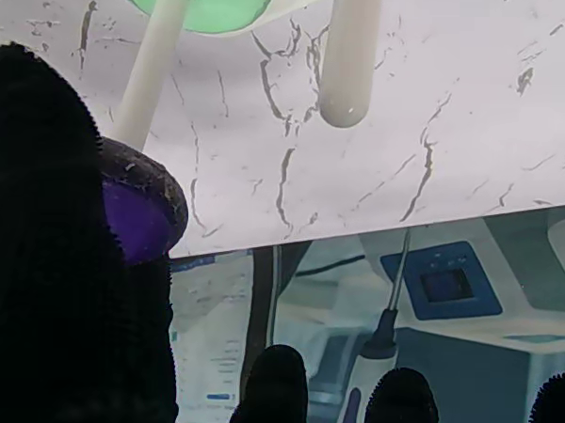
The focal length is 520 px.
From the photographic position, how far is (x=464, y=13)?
0.637 ft

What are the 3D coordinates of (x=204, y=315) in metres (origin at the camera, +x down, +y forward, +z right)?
(0.158, 0.772, -0.119)

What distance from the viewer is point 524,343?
46.3 cm

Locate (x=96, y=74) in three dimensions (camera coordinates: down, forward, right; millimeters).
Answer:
(-74, 276, -101)

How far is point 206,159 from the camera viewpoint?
34.3 centimetres

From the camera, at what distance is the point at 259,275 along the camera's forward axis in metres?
0.744

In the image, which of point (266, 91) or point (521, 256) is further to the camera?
point (521, 256)

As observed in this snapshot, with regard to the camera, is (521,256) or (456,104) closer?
(456,104)

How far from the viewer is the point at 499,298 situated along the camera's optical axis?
501mm

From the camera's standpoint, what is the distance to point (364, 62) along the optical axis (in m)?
0.103

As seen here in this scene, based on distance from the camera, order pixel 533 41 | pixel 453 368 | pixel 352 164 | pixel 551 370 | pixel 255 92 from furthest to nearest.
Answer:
pixel 453 368, pixel 551 370, pixel 352 164, pixel 255 92, pixel 533 41

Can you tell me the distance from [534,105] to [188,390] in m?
0.607

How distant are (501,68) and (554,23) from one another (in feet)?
0.091

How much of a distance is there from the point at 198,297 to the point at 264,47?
2.053ft

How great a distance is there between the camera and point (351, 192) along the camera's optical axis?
13.57 inches

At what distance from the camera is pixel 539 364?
44.8 cm

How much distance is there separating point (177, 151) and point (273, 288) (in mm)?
401

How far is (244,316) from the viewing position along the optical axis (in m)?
0.720

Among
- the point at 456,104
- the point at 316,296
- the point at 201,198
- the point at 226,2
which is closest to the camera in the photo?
the point at 226,2

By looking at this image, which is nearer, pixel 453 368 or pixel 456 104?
pixel 456 104

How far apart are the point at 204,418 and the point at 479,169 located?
51.7 cm

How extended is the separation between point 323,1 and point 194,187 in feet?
0.707

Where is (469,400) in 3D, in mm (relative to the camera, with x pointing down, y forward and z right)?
(171, 466, 167)
